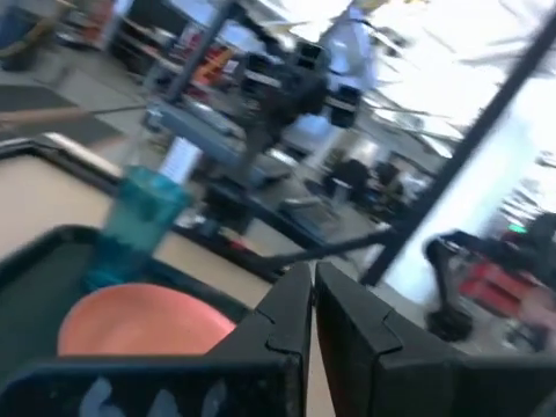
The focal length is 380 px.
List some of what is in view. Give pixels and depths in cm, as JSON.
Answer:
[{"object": "plate", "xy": [143, 319], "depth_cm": 45.0}, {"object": "cup", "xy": [138, 226], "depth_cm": 47.6}]

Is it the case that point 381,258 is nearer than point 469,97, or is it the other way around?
point 381,258

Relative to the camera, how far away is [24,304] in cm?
40.3

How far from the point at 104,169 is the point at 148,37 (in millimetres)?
5068

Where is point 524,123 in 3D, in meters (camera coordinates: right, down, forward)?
(2.809, -0.970, 4.247)

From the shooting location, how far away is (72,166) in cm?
80.4

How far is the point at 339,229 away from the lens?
1526 mm

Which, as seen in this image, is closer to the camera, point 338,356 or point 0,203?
point 338,356

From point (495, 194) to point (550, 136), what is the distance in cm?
86.4

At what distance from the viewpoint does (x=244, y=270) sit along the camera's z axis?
0.870m

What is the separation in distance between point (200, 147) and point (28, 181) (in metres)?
0.806

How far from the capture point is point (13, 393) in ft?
0.117

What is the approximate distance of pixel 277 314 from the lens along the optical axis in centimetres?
7.2

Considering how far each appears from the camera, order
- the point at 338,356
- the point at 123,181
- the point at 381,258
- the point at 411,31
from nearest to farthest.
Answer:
the point at 338,356, the point at 123,181, the point at 381,258, the point at 411,31

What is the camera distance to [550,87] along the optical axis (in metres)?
4.142

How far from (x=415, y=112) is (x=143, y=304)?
507.1 centimetres

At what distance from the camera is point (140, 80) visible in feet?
17.477

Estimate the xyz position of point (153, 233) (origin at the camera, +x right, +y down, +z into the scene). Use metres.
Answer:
(-0.162, 0.033, 0.488)
